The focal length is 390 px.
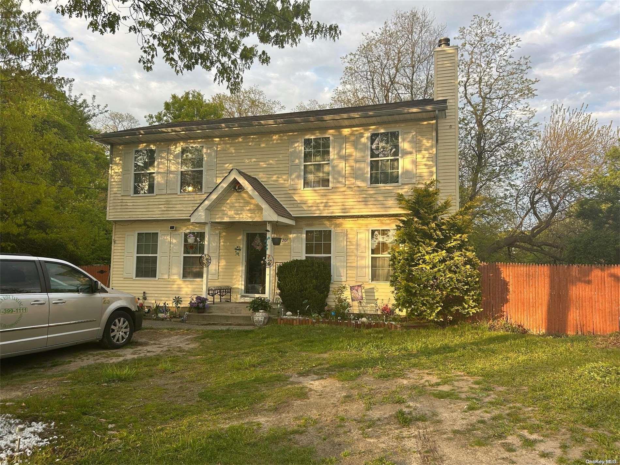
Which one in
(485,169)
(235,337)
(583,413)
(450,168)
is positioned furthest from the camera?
(485,169)

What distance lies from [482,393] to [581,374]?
72.7 inches

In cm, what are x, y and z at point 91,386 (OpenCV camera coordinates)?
(-282, 200, 511)

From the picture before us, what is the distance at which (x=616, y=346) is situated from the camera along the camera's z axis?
799cm

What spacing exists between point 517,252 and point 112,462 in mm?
24571

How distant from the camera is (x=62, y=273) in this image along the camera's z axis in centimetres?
660

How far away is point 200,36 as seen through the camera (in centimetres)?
756

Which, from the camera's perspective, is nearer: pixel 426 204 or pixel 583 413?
pixel 583 413

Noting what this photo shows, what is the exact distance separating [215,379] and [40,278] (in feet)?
10.7

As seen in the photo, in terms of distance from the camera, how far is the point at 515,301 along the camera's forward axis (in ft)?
32.9

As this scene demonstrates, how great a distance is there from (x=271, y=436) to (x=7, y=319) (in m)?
4.36

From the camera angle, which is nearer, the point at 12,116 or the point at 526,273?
the point at 526,273

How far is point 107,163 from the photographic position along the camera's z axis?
25.3 m

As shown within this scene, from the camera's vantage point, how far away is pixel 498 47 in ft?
68.6

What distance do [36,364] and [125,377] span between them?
81.9 inches

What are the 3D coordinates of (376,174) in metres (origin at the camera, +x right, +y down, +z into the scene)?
(1.97, -1.74, 11.77)

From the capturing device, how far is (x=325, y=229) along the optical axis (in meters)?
12.2

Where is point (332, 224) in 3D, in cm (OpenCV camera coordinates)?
(70, -26, 1214)

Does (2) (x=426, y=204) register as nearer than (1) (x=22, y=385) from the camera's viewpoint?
No

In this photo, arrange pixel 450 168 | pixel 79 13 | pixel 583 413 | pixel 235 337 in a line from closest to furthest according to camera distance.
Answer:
pixel 583 413
pixel 79 13
pixel 235 337
pixel 450 168

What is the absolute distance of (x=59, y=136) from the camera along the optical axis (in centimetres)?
2038

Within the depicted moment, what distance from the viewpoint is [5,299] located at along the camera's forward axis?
5.53m

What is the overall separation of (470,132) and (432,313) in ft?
50.5
